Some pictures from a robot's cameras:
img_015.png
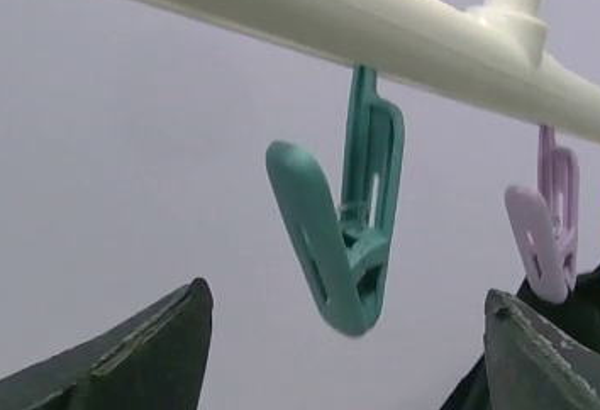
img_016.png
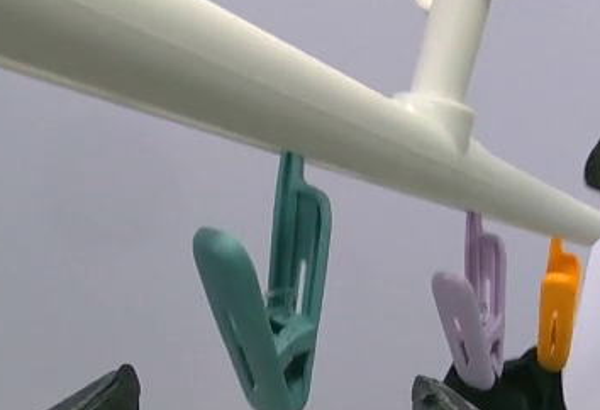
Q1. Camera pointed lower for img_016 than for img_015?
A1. no

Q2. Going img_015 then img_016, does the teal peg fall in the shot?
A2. yes

